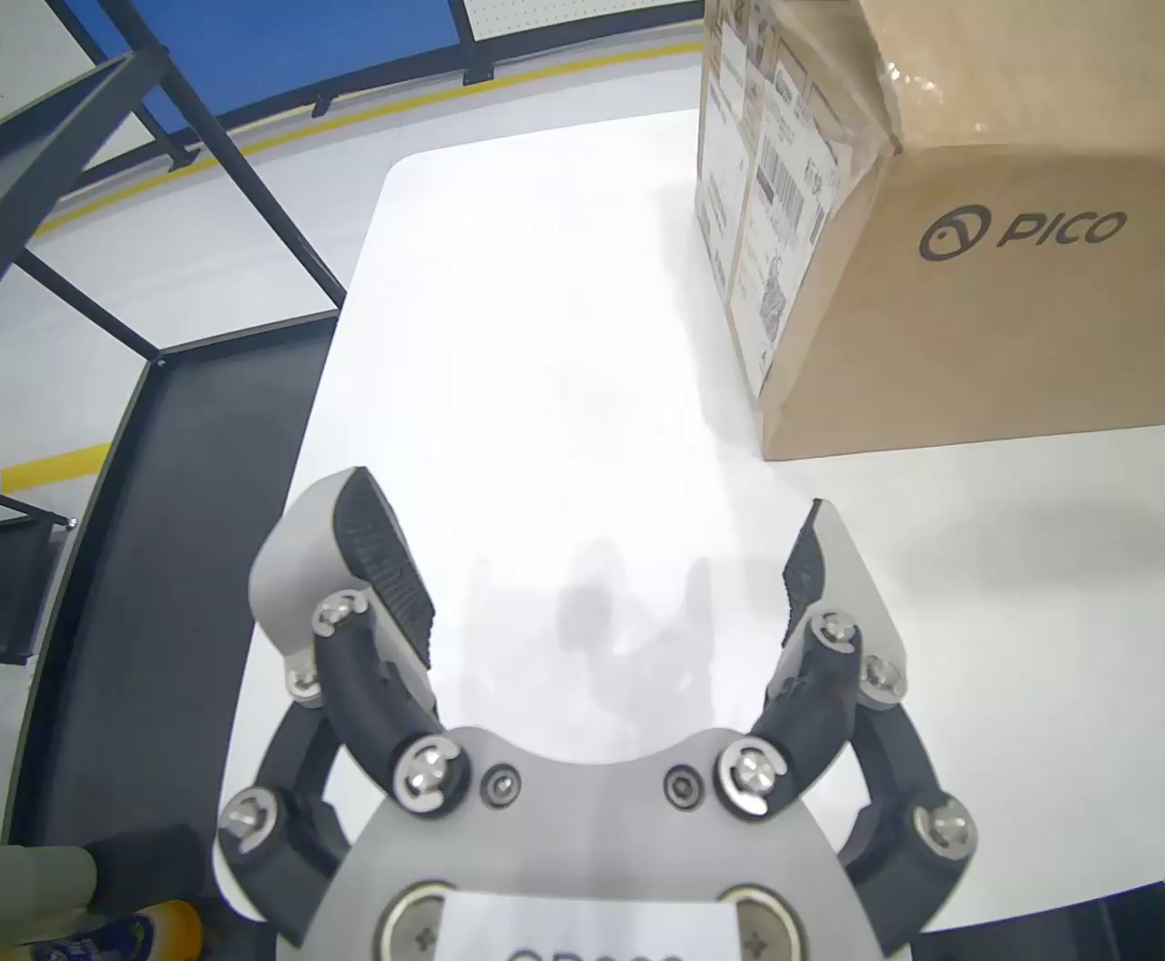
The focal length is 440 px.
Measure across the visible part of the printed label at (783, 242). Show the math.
Physical span: about 12.3 cm
Edge pixels: (756, 394), (808, 108)
Span in pixels = sqrt((808 - 756)^2 + (394 - 108)^2) = 291 px
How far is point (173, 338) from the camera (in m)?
1.24
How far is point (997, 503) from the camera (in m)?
0.21
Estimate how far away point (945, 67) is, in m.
0.10
